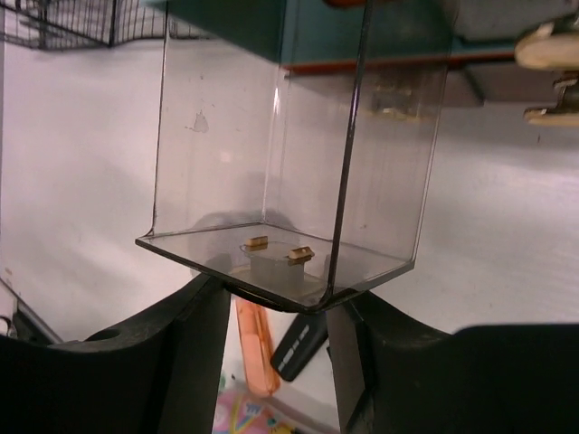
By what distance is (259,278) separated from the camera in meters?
0.10

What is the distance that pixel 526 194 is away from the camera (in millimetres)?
177

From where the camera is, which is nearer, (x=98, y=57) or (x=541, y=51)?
(x=541, y=51)

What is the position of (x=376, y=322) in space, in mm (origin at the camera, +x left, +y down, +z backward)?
(-19, 23, -81)

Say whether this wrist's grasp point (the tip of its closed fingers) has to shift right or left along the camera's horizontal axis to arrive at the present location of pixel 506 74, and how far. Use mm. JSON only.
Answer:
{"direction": "right", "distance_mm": 84}

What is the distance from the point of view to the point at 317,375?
8.0 cm

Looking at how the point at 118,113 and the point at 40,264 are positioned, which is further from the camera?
the point at 40,264

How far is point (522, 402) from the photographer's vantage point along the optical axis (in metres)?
0.03

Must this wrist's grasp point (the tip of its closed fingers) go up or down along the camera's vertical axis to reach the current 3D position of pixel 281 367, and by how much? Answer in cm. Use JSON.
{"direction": "down", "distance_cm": 8.9}

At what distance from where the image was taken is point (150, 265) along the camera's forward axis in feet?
1.20

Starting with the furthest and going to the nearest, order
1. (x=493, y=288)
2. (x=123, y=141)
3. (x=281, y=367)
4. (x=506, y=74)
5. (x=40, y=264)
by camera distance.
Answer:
(x=40, y=264) > (x=123, y=141) > (x=281, y=367) > (x=493, y=288) > (x=506, y=74)

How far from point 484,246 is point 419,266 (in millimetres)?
37

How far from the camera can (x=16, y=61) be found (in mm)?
532

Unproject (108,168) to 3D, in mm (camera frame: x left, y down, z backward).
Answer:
(207, -58, -401)

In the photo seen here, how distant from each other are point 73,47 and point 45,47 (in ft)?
0.26

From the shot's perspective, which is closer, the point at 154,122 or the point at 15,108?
the point at 154,122

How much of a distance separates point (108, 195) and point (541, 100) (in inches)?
15.94

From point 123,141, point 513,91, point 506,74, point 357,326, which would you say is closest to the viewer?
point 357,326

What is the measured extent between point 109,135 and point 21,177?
26.4 centimetres

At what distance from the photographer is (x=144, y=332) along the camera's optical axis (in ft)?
0.23

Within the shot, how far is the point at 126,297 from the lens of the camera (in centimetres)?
39.6

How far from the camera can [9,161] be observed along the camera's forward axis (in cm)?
57.1

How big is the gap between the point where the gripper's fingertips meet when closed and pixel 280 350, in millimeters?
135

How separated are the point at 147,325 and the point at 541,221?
0.18 meters

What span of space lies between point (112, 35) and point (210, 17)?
0.33 metres

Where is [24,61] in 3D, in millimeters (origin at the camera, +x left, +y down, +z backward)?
(388, -231, -514)

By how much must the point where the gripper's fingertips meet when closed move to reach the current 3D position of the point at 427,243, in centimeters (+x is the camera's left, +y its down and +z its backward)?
(-8.4, -0.5, -5.8)
